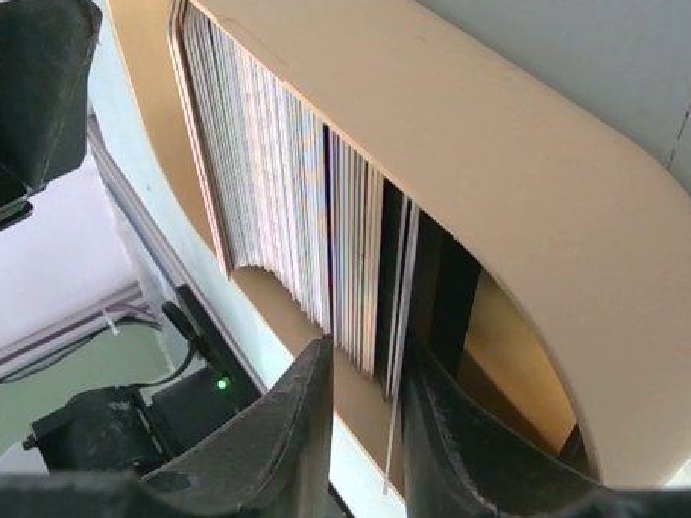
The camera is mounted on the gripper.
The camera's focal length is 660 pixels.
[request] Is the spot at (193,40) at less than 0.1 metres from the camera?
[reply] No.
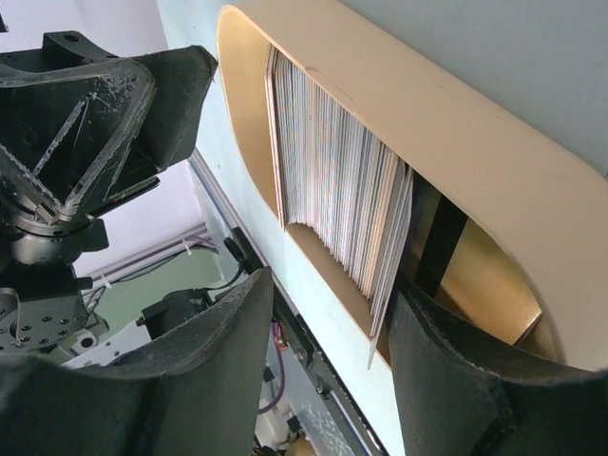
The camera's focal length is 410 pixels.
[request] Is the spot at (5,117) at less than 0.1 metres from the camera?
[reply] No.
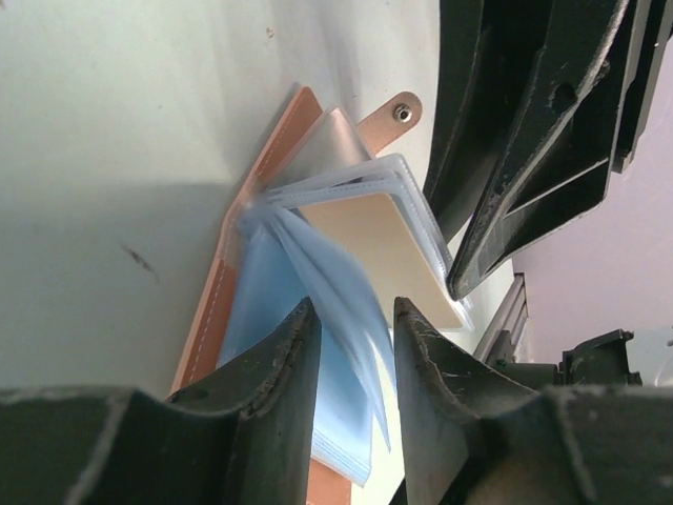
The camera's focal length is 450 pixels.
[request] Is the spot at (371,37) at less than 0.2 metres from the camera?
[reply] No.
